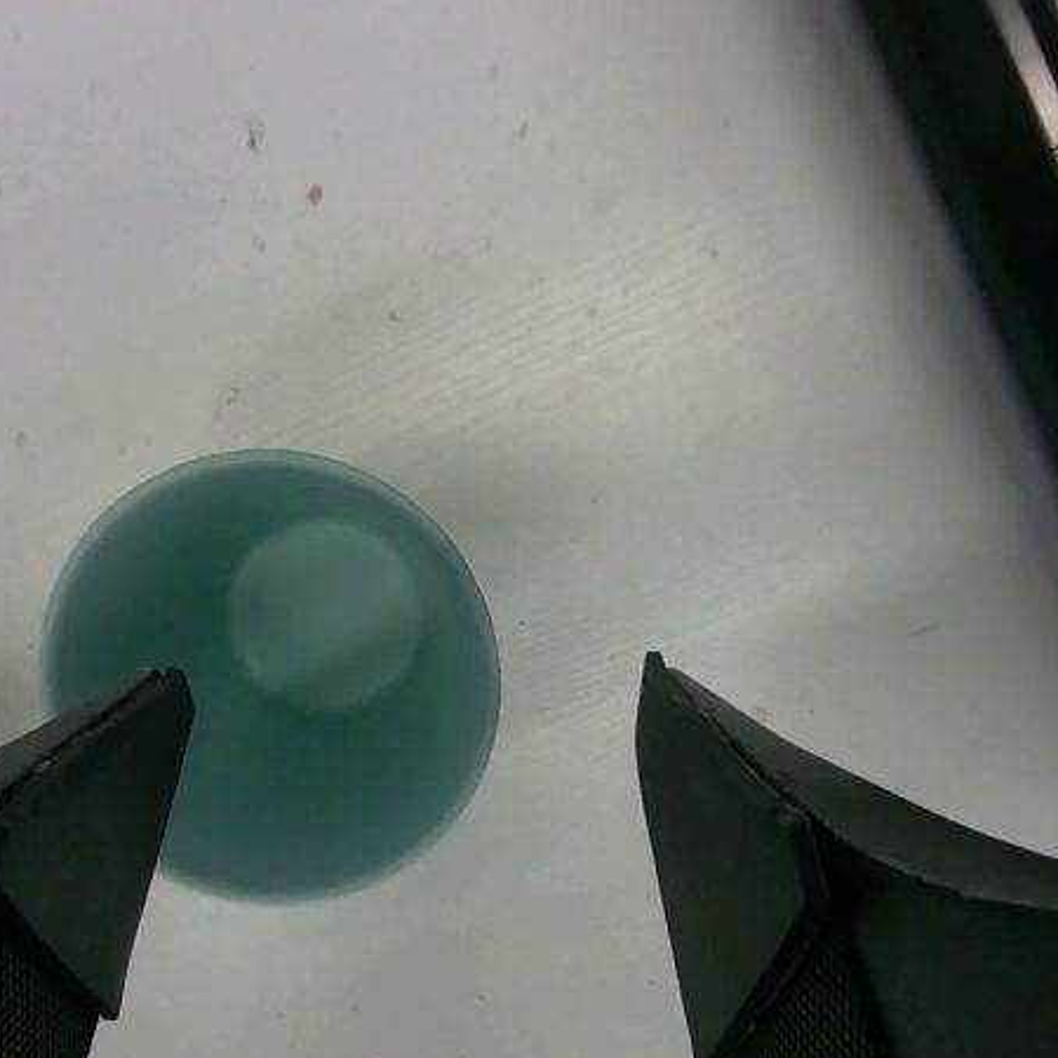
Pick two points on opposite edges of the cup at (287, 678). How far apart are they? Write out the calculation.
Actual size ≈ 10.4 cm
Edge pixels: (148, 482), (415, 857)
Size in pixels = √((415 - 148)² + (857 - 482)²) = 460 px
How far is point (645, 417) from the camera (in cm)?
30.4
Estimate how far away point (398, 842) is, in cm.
21.6
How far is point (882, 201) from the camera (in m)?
0.293
